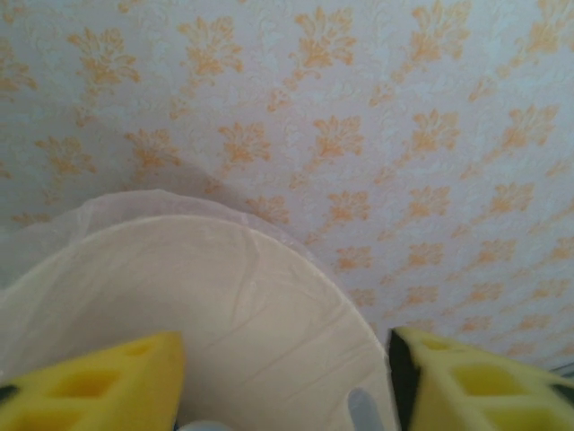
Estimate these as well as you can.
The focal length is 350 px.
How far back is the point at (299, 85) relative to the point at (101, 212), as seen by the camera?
By about 0.137 m.

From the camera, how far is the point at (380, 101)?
It's about 0.326 m away.

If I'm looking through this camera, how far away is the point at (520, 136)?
Its depth is about 0.350 m.

